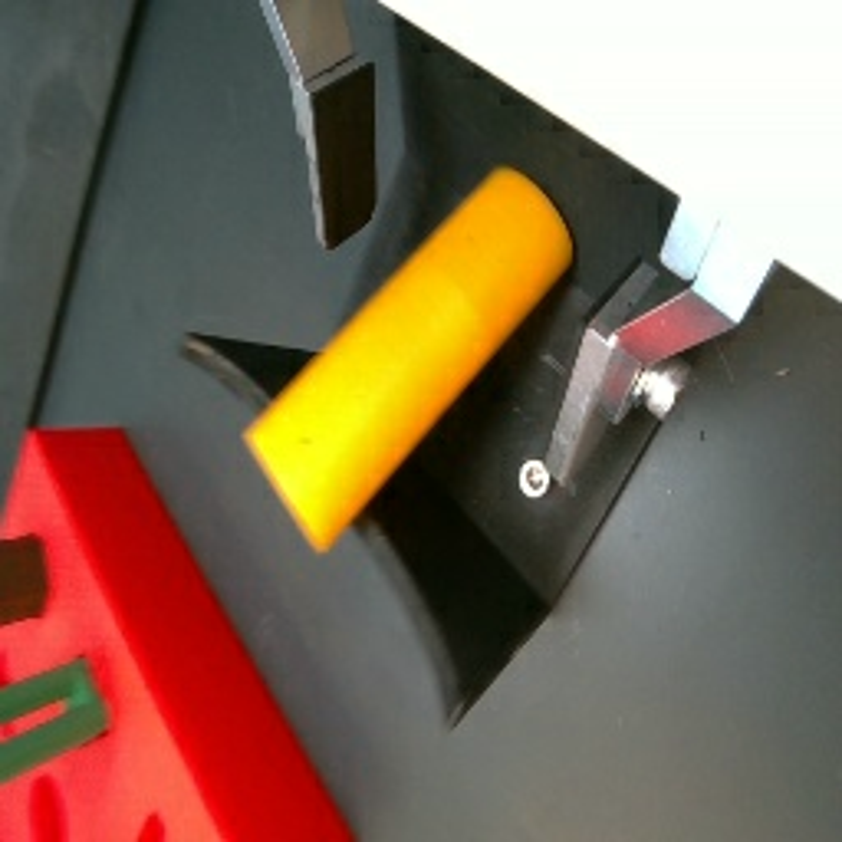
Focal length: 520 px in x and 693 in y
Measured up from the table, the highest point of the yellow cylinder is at 8.1 centimetres.
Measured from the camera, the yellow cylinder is 13.4 centimetres away.
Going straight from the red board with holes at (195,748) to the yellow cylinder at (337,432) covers 14.4 centimetres.
